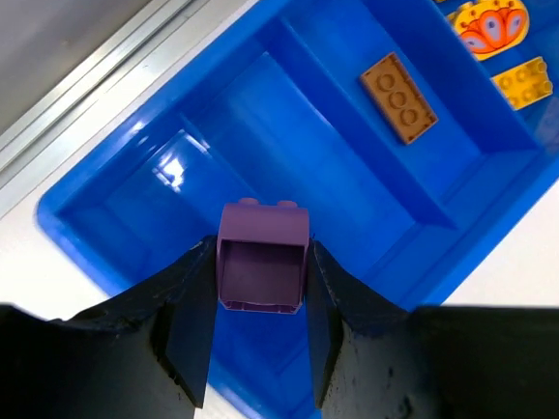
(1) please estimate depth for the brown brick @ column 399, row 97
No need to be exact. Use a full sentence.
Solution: Seen from the camera, the brown brick @ column 399, row 97 lies at a depth of 29 cm.
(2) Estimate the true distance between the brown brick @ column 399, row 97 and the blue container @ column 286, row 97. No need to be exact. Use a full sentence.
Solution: The distance from the brown brick @ column 399, row 97 to the blue container @ column 286, row 97 is 9 cm.
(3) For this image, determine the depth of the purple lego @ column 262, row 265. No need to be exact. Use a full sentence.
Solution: The purple lego @ column 262, row 265 sits 14 cm from the camera.
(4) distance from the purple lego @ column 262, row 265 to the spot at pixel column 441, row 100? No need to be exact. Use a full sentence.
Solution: The straight-line distance between the purple lego @ column 262, row 265 and the spot at pixel column 441, row 100 is 24 cm.
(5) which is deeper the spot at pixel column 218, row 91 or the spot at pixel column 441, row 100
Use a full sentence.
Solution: Seen from the camera, of the spot at pixel column 218, row 91 and the spot at pixel column 441, row 100 the further one is the spot at pixel column 441, row 100.
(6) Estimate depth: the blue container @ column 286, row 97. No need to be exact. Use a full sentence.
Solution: The z-distance from the camera to the blue container @ column 286, row 97 is 28 cm.
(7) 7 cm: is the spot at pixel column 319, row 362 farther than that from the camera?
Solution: Yes
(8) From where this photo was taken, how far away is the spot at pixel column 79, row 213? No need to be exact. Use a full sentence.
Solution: Relative to the camera, the spot at pixel column 79, row 213 sits at a depth of 22 cm.
